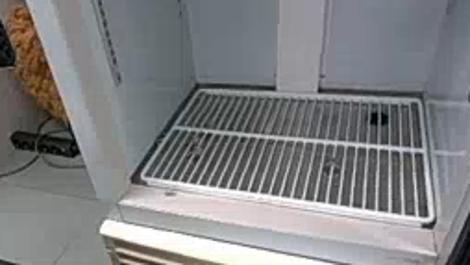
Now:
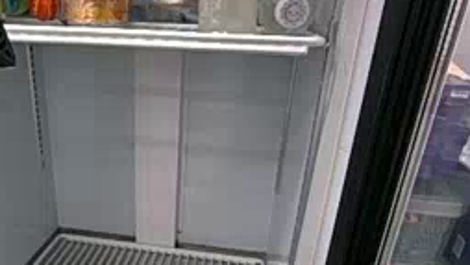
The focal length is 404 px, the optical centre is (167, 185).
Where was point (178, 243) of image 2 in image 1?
[321, 89]
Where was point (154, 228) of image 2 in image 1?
[296, 76]
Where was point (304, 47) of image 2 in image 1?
out of view
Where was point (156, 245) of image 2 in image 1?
[298, 92]
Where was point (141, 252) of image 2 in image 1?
[283, 100]
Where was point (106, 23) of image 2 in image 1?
out of view
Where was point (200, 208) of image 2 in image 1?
[349, 47]
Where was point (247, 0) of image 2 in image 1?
out of view
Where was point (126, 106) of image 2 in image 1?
out of view
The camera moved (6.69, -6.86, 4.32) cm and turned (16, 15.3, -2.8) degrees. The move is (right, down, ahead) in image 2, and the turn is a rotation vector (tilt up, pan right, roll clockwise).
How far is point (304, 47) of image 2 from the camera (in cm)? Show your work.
In image 1: out of view, so can't triangulate
Depth ≈ 35.4 cm
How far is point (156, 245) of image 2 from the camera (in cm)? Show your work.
In image 1: (298, 92)
Lens distortion: small
Corrected for the turn = (298, 92) rotated by (-16, -15.3, 2.8) degrees = (185, 212)
Shift in y = 212 - 245 = -33 px
Pixels from centre = 212 - 185 = 27 px
Depth = (focal length × move down - pixels from centre × move ahead) / shift = (404 × (-6.86) - 27 × 4.32) / (-33) = (-2771.44 - 116.64) / (-33) = -2888.08 / (-33) = 87.5 cm
